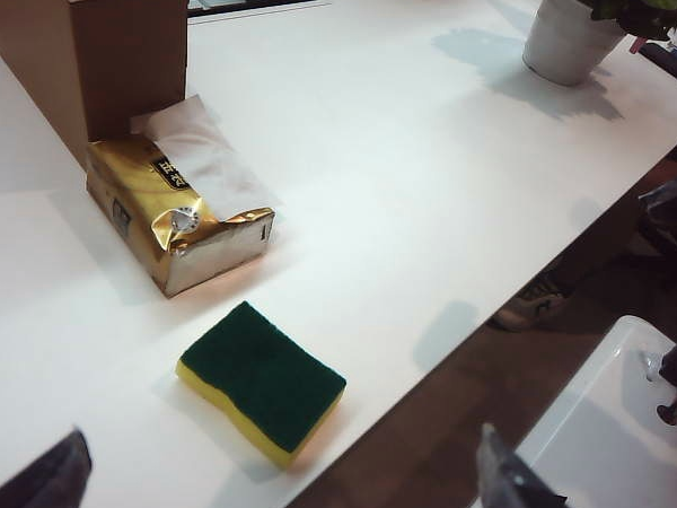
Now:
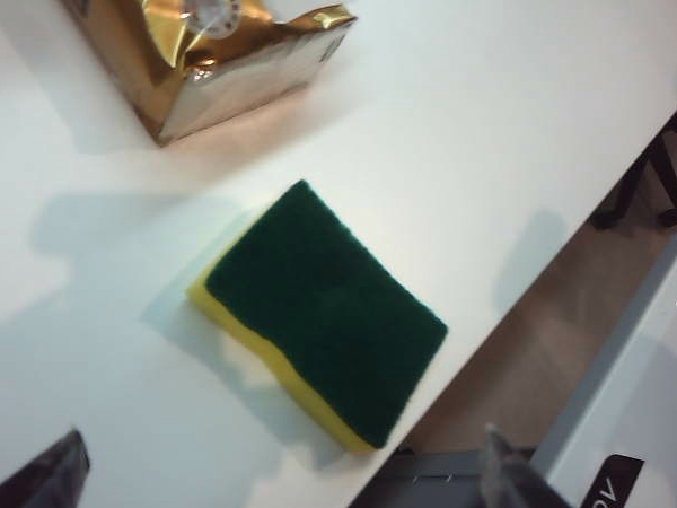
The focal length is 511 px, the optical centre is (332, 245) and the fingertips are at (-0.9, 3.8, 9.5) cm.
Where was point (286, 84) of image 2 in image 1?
[243, 254]
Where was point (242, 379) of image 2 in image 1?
[210, 424]
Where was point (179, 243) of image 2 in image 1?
[176, 348]
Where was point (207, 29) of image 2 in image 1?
[182, 230]
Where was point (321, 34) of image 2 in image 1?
[250, 223]
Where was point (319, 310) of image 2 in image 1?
[254, 373]
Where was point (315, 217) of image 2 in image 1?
[252, 320]
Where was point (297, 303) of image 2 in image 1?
[238, 368]
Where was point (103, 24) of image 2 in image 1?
[135, 238]
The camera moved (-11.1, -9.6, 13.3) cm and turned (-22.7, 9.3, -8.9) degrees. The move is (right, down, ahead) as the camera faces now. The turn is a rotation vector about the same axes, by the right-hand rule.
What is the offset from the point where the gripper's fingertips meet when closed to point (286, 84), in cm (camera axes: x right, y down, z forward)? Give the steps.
Match in image 1: (243, 254)
Lens distortion: small
With the camera's turn undone = (243, 254) rotated by (22.7, -9.3, 8.9) degrees = (159, 14)
Disparity in x = 159 - 286 = -127 px
Pixels from centre = 159 - 332 = -173 px
Depth = (focal length · move right - pixels from centre · move ahead) / disparity = (511 · (-11.1) - (-173) · 13.3) / (-127) = (-5672.1 - (-2300.9)) / (-127) = -3371.2 / (-127) = 26.5 cm
Right of the camera = (x - centre x) · depth / focal length = (286 - 332) · 26.5 / 511 = -2.4 cm
Down from the camera = (y - centre y) · depth / focal length = (84 - 245) · 26.5 / 511 = -8.3 cm
From the fingertips = (right, down, depth) - fingertips = (-2.4, -8.3, 26.5) - (-0.9, 3.8, 9.5) = (-1.5, -12.1, 17.0) cm
Is that point where the fingertips would close? no
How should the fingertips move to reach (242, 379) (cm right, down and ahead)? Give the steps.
Match in image 1: (210, 424)
Lens distortion: small
With the camera's turn undone = (210, 424) rotated by (22.7, -9.3, 8.9) degrees = (115, 191)
Disparity in y = 191 - 379 = -188 px
Pixels from centre = 191 - 245 = -54 px
Depth = (focal length · move down - pixels from centre · move ahead) / disparity = (511 · (-9.6) - (-54) · 13.3) / (-188) = (-4905.6 - (-718.2)) / (-188) = -4187.4 / (-188) = 22.3 cm
Right of the camera = (x - centre x) · depth / focal length = (242 - 332) · 22.3 / 511 = -3.9 cm
Down from the camera = (y - centre y) · depth / focal length = (379 - 245) · 22.3 / 511 = 5.8 cm
From the fingertips = (right, down, depth) - fingertips = (-3.9, 5.8, 22.3) - (-0.9, 3.8, 9.5) = (-3.0, 2.0, 12.8) cm
Is that point where the fingertips would close? no
